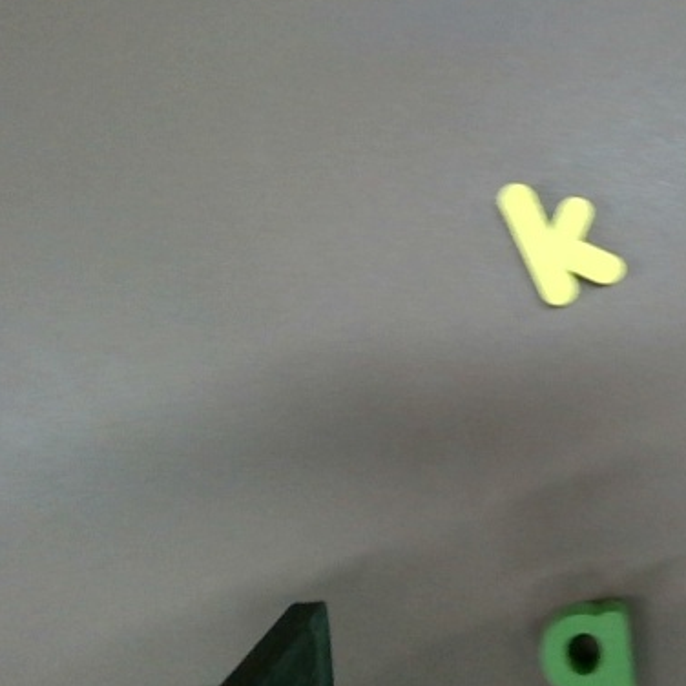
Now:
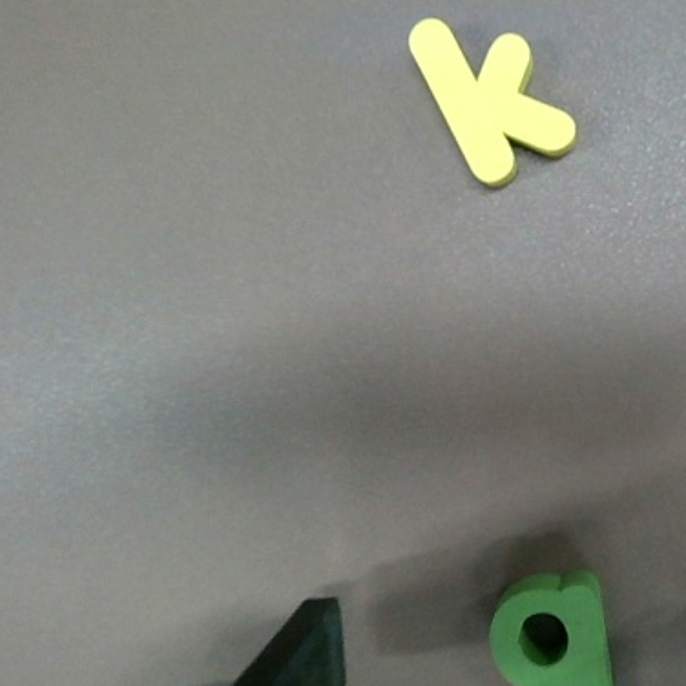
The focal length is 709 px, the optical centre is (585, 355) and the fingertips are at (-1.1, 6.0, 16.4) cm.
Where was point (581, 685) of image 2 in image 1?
out of view
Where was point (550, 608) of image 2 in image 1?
[589, 629]
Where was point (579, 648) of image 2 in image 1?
[610, 659]
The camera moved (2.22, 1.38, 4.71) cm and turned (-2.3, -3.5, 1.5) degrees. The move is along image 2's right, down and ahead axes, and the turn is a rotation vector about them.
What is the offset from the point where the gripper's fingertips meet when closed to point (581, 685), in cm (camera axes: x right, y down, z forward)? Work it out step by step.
Same point in image 1: out of view, so can't triangulate
Depth by eye ≈ 14.9 cm
Right of the camera = (x - centre x) · depth / focal length = (581 - 585) · 14.9 / 709 = -0.1 cm
Down from the camera = (y - centre y) · depth / focal length = (685 - 355) · 14.9 / 709 = 6.9 cm
Offset = (right, down, depth) - fingertips = (-0.1, 6.9, 14.9) - (-1.1, 6.0, 16.4) = (1.0, 0.9, -1.5) cm
If I closed now, would that point be between the fingertips? yes
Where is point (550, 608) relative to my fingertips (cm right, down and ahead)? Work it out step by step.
Same point in image 1: (589, 629)
Lens distortion: small
Without the rotation = (589, 629) rotated by (2.3, 3.5, -1.5) degrees = (639, 597)
Shift in x = 639 - 550 = 89 px
Pixels from centre = 639 - 585 = 54 px
Depth = (focal length · move right - pixels from centre · move ahead) / shift = (709 · 2.22 - 54 · 4.71) / 89 = (1573.98 - 254.34) / 89 = 1319.64 / 89 = 14.8 cm
Right of the camera = (x - centre x) · depth / focal length = (550 - 585) · 14.8 / 709 = -0.7 cm
Down from the camera = (y - centre y) · depth / focal length = (608 - 355) · 14.8 / 709 = 5.3 cm
Offset = (right, down, depth) - fingertips = (-0.7, 5.3, 14.8) - (-1.1, 6.0, 16.4) = (0.4, -0.7, -1.6) cm
If I closed now, would that point be between the fingertips? yes
